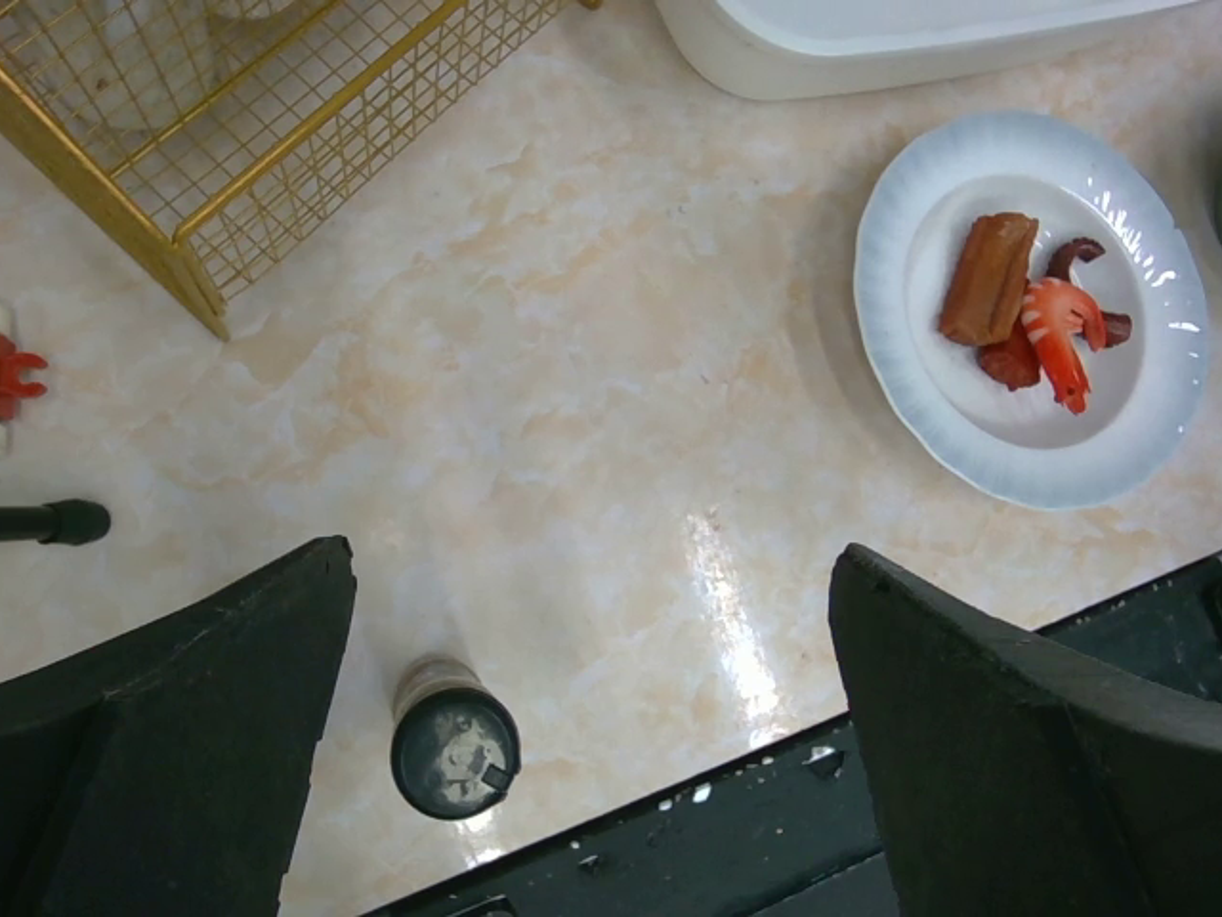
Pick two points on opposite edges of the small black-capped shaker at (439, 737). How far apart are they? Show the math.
Real size ≈ 4.0 cm
Edge pixels: (392, 737), (518, 737)
Apparent size = 518 - 392 = 126 px
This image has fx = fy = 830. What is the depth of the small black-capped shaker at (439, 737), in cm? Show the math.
Depth = focal length × real size / apparent size = 830 × 4.0 / 126 = 26.3 cm
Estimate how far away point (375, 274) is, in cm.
38.1
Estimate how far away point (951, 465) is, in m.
0.391
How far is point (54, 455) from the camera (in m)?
0.340
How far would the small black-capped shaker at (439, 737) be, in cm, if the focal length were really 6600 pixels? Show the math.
Depth = focal length × real size / apparent size = 6600 × 4.0 / 126 = 209.5 cm
